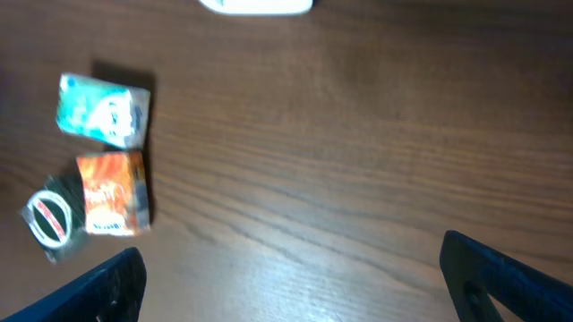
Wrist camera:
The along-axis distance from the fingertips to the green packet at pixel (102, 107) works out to 0.161 meters.
